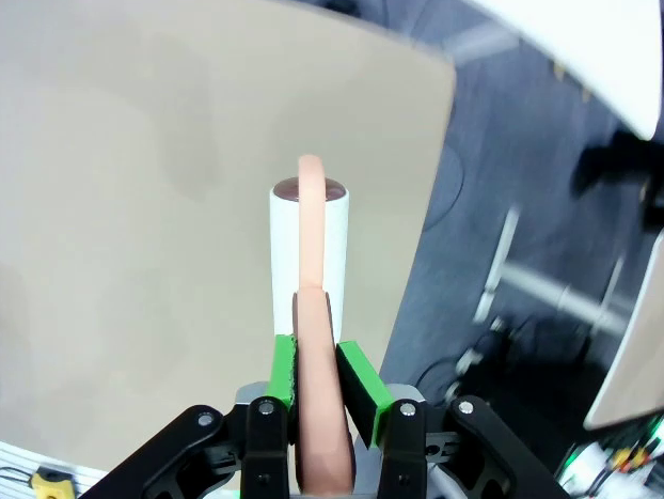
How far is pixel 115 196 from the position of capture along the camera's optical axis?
1.129ft

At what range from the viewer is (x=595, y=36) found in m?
0.475

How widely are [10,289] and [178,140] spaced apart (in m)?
0.262

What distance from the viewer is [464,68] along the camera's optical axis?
1273 mm

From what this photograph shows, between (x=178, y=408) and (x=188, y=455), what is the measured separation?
15.02 inches

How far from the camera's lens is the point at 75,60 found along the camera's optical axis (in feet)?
0.976

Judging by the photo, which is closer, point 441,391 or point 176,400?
point 176,400

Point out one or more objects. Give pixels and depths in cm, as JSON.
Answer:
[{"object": "roller", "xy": [283, 251], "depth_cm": 19.9}, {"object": "table", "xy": [117, 208], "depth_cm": 34.8}]

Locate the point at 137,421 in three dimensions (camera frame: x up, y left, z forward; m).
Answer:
(-0.210, 0.240, 0.399)

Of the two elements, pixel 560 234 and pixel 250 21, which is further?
pixel 560 234

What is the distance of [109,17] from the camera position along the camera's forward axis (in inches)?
11.67

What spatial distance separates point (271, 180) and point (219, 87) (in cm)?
11.0

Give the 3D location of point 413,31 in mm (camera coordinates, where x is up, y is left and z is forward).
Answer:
(764, -285, 1181)

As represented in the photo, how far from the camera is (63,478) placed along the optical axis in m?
0.505

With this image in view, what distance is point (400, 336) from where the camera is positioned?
1.428m

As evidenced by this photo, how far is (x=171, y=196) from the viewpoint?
1.184ft

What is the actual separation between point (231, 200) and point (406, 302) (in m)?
1.118

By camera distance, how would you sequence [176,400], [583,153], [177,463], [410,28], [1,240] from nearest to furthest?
[177,463] < [1,240] < [176,400] < [410,28] < [583,153]
